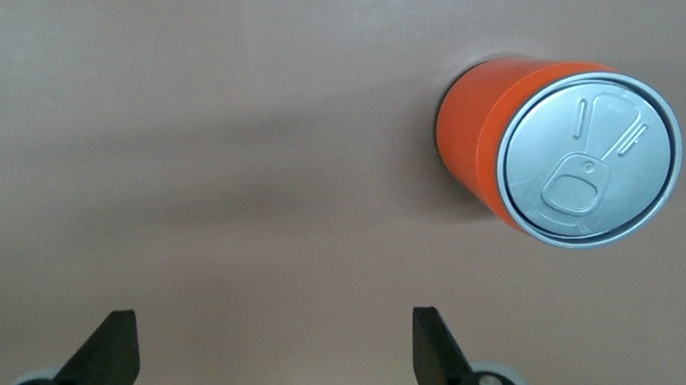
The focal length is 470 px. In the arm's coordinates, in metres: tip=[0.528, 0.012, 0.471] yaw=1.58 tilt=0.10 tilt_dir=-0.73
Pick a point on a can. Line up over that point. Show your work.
Can: at (568, 148)
Where the gripper would land: (318, 123)
Gap right in the picture ≈ 0.233 m
Gap up in the picture ≈ 0.004 m
Picture right, in the arm's axes = (cos(yaw), sin(yaw)) = (cos(1.58), sin(1.58)) = (-0.009, 1.000)
Picture up, in the arm's axes = (-sin(yaw), cos(yaw)) = (-1.000, -0.009)
Move = gap right × picture right + gap up × picture up = 0.233 × (-0.009, 1.000) + 0.004 × (-1.000, -0.009) = (-0.006, 0.233) m
Target = tip + move = (0.528, 0.012) + (-0.006, 0.233) = (0.522, 0.245) m
Length of the move = √((-0.006)² + 0.233²) = 0.233 m
Lined up before moving (within 0.02 m)? 0.233 ≥ 0.02, so no
